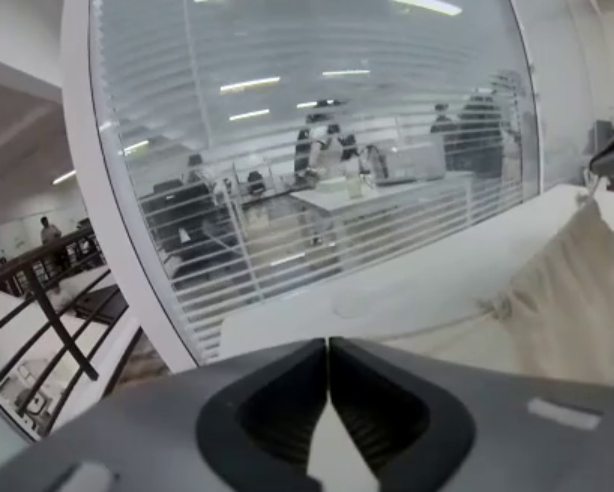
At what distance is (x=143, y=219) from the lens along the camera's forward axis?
307 millimetres

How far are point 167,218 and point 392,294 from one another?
36.4 centimetres

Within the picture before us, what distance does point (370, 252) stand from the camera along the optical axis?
1.378 ft

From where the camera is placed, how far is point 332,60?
12.30 inches

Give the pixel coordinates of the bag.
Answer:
(587,287)

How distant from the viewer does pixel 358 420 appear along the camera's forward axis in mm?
86

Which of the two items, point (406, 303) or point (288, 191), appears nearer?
point (406, 303)

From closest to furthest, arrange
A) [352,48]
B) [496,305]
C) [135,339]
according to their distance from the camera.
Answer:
1. [496,305]
2. [352,48]
3. [135,339]

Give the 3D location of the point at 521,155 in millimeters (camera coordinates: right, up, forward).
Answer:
(641, 265, 479)

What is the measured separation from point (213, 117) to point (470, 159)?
54.2 centimetres

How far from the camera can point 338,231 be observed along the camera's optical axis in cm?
39.7

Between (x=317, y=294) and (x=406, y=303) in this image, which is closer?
(x=406, y=303)

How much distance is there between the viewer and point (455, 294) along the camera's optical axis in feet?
0.918

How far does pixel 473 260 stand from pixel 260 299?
0.383 m

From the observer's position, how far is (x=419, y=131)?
1.260 ft

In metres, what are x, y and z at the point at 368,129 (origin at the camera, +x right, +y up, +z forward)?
(0.108, 0.207, 0.361)

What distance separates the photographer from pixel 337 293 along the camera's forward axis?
14.21 inches

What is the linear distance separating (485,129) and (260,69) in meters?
0.533
